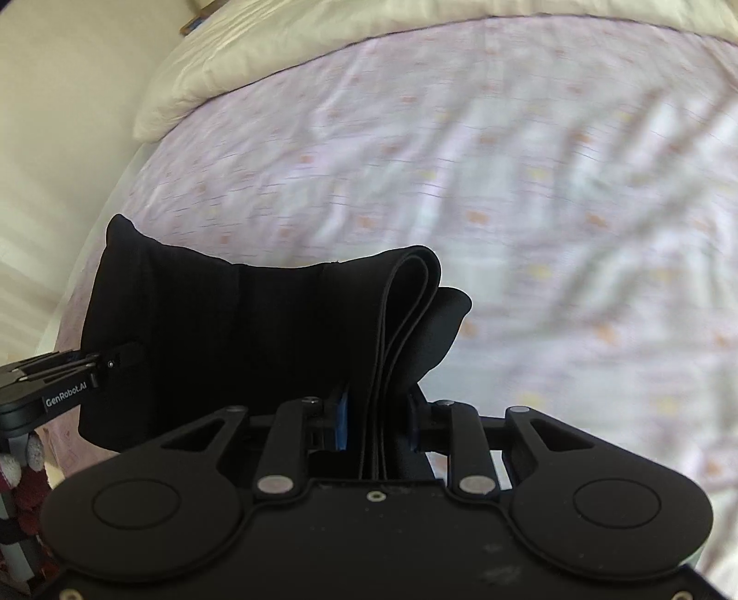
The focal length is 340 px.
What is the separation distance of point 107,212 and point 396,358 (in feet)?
5.209

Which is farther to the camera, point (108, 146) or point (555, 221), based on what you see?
point (108, 146)

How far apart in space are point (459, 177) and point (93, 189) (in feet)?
5.074

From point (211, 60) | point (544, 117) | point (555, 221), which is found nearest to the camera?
point (555, 221)

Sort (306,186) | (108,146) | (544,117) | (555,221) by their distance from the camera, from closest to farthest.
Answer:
1. (555,221)
2. (544,117)
3. (306,186)
4. (108,146)

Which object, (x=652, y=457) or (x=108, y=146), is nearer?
(x=652, y=457)

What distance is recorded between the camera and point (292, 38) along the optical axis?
43.6 cm

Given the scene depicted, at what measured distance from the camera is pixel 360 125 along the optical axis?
34.0cm

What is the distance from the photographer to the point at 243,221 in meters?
0.353

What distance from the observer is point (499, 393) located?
0.197 metres

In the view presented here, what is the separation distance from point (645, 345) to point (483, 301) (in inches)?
4.55

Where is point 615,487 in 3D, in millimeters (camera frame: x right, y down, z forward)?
(45, 35, 48)

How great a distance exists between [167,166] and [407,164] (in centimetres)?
53.4

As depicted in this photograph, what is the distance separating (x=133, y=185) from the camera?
0.619 meters

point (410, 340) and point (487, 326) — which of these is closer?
point (410, 340)

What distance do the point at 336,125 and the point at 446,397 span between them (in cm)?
31.5

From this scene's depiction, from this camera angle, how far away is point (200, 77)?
1.692 feet

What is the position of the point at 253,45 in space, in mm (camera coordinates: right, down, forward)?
(-227, -466, 461)

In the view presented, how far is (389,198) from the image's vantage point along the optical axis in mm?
283

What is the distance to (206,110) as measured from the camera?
1.938 ft

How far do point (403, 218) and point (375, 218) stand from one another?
0.025 meters

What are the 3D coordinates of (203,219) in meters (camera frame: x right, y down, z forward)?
(-0.225, -0.109, 0.393)

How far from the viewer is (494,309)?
21.8 cm
